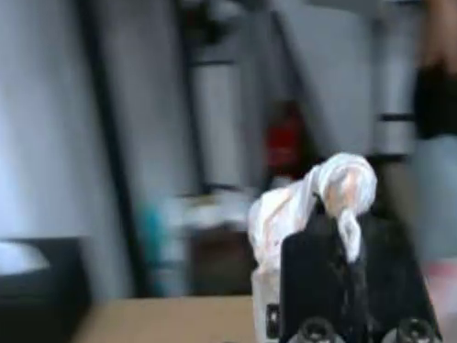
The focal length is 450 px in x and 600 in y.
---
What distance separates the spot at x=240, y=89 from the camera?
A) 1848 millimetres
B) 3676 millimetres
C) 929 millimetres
A) 1848 millimetres
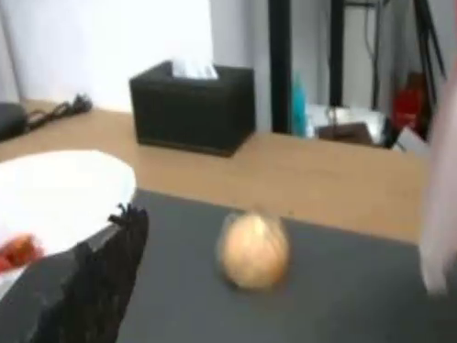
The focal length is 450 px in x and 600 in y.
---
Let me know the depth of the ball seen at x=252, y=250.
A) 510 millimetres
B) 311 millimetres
A) 510 millimetres
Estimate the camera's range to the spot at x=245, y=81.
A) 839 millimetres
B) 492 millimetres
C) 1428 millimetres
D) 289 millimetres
A) 839 millimetres
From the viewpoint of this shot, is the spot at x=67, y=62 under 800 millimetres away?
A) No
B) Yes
A) No
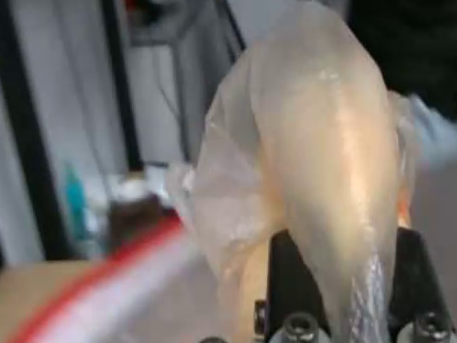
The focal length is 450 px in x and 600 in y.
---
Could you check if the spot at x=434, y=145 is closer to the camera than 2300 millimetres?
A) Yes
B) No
A) Yes
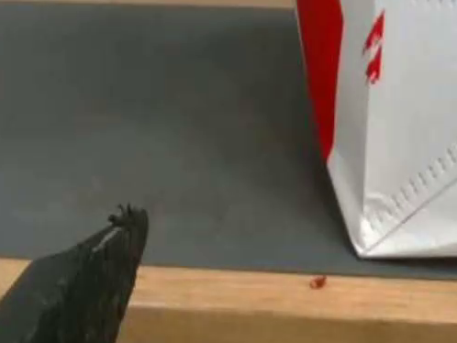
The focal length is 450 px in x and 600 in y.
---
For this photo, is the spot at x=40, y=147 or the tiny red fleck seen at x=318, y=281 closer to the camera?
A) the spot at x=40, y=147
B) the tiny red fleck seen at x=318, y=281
B) the tiny red fleck seen at x=318, y=281
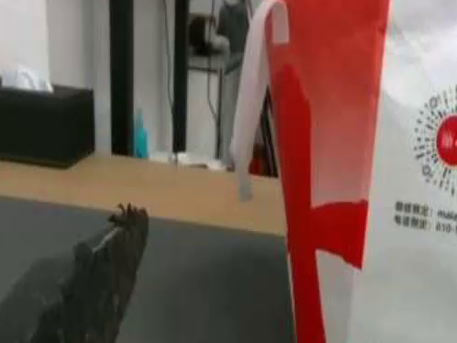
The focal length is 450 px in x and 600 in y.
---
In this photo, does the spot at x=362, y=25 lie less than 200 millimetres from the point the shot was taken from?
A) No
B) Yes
A) No
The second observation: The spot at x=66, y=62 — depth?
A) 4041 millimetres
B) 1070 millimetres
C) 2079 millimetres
B) 1070 millimetres
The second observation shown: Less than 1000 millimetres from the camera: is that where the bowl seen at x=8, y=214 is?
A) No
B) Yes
B) Yes
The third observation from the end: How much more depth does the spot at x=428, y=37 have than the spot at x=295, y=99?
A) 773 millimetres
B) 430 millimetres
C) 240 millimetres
A) 773 millimetres
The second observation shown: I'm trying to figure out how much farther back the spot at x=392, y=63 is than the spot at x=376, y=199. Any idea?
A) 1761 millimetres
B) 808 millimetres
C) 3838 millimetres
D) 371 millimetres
A) 1761 millimetres
